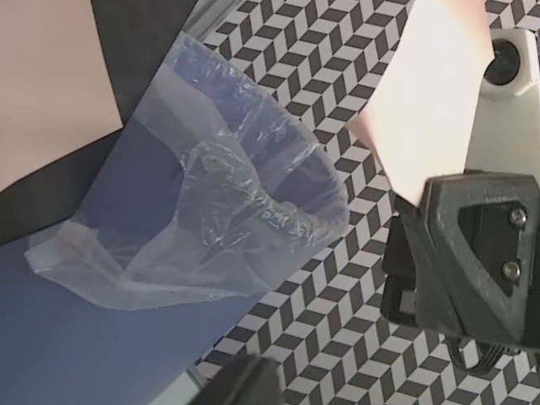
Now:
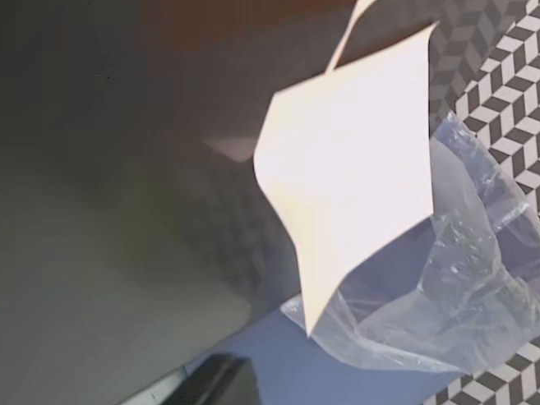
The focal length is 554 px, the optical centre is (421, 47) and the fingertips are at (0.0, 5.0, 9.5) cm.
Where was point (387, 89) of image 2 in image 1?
[36, 10]
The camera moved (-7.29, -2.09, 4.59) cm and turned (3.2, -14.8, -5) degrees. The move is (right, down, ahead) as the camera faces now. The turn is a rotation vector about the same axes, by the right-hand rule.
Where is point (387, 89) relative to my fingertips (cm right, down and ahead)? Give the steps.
Same point in image 1: (36, 10)
Lens distortion: small
With the camera's turn undone = (36, 10) rotated by (-3.2, 14.8, 5) degrees = (223, 20)
Disparity in x = 223 - 387 = -164 px
Pixels from centre = 223 - 421 = -198 px
Depth = (focal length * move right - pixels from centre * move ahead) / disparity = (554 * (-7.29) - (-198) * 4.59) / (-164) = (-4038.66 - (-908.82)) / (-164) = -3129.84 / (-164) = 19.1 cm
Right of the camera = (x - centre x) * depth / focal length = (387 - 421) * 19.1 / 554 = -1.2 cm
Down from the camera = (y - centre y) * depth / focal length = (89 - 47) * 19.1 / 554 = 1.4 cm
Offset = (right, down, depth) - fingertips = (-1.2, 1.4, 19.1) - (0.0, 5.0, 9.5) = (-1.2, -3.6, 9.6) cm
Between the fingers? no
